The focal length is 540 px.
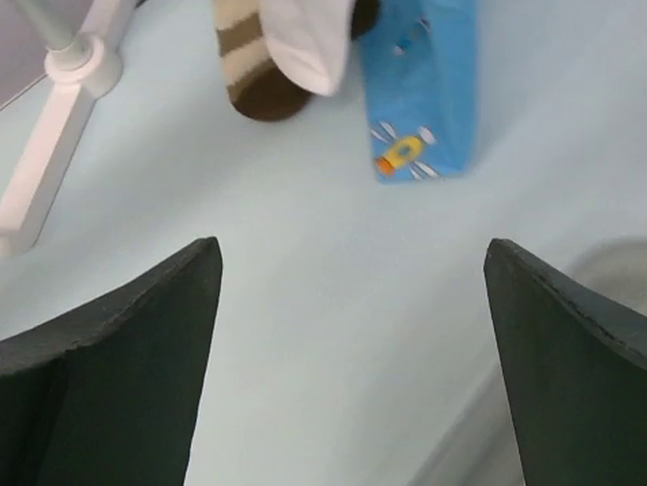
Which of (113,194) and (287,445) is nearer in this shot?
(287,445)

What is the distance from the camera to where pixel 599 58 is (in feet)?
1.305

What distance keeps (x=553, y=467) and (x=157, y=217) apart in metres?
0.362

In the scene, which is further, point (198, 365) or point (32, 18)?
point (32, 18)

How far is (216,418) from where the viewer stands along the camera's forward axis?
14.22 inches

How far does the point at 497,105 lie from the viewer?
1.308ft

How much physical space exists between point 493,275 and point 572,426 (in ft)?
0.183

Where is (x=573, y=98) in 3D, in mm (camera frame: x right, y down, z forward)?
(188, -110, 388)

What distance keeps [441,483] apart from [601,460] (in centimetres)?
25.5

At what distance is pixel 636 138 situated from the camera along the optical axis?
366mm

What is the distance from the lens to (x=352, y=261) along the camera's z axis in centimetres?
38.3

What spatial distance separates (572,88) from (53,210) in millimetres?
418

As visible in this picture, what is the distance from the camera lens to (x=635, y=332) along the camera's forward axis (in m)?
0.085

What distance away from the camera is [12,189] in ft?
1.373

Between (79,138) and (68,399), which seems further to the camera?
(79,138)

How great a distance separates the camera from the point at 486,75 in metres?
0.409

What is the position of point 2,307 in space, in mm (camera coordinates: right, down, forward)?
(-244, 50, 409)

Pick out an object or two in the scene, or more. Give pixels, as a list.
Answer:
- plain white sock [310,2]
- bright blue printed cloth [433,49]
